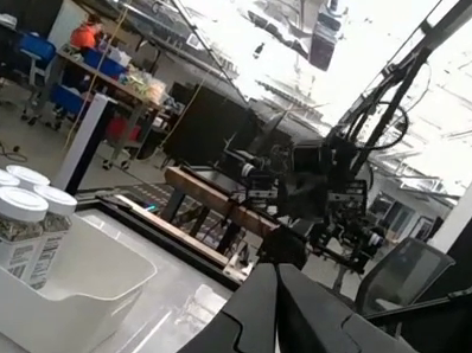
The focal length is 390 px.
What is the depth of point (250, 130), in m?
3.142
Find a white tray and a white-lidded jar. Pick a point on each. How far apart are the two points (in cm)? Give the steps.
White tray: pixel (57, 319), depth ≈ 32.1 cm
White-lidded jar: pixel (31, 178), depth ≈ 39.5 cm
Offset across the image ≈ 14.1 cm
Depth offset = 39.5 − 32.1 = 7.4 cm
Total distance = √(offset across the image² + depth offset²) = √(14.1² + 7.4²) = 15.9 cm
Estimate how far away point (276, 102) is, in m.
4.468
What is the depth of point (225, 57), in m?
4.479
